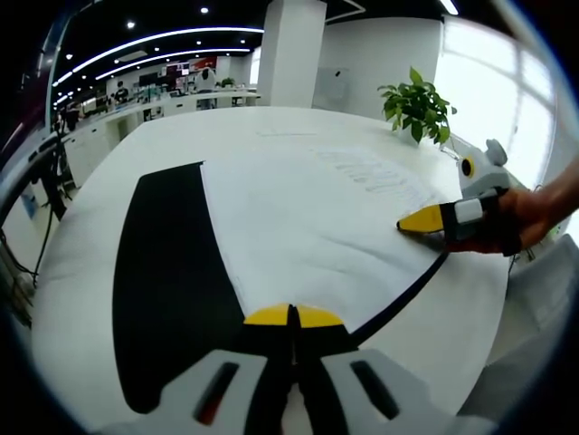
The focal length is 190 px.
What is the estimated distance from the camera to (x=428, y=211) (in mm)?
158

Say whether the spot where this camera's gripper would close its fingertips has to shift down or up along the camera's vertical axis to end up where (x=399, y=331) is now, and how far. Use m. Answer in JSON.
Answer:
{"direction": "down", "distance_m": 0.030}

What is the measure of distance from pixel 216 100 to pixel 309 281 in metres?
5.116

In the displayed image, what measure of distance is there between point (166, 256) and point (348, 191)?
0.736 ft

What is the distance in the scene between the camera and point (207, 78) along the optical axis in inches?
122.29

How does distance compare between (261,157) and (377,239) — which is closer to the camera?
(377,239)

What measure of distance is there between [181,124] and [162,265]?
2.000ft

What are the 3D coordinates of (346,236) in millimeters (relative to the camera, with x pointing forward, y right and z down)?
(178, 53, 19)

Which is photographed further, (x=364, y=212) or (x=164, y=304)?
(x=364, y=212)

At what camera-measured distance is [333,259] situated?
0.510ft

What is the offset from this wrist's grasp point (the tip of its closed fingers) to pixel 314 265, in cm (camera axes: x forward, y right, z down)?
(3.5, 1.5, -2.0)

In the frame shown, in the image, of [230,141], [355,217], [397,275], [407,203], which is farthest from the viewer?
[230,141]

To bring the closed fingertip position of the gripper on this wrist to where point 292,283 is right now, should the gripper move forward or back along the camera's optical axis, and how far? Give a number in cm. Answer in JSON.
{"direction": "forward", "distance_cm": 2.1}

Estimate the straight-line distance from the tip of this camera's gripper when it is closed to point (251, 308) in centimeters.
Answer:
3.2

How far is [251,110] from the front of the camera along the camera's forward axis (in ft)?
2.548

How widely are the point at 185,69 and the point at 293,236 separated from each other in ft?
17.530

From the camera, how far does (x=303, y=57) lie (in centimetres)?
210.4

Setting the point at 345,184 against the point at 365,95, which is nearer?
the point at 345,184

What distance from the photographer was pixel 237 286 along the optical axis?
0.425 feet

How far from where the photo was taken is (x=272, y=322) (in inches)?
3.50

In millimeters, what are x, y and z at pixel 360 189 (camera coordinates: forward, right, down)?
(252, 96, -38)

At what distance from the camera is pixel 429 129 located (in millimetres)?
695

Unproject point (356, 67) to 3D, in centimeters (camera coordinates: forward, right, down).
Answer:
(221.4, 103.7, -238.2)

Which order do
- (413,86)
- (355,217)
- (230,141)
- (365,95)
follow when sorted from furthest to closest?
(365,95)
(413,86)
(230,141)
(355,217)

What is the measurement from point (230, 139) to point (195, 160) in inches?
5.36

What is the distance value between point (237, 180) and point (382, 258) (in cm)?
19.8

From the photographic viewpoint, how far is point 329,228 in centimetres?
18.5
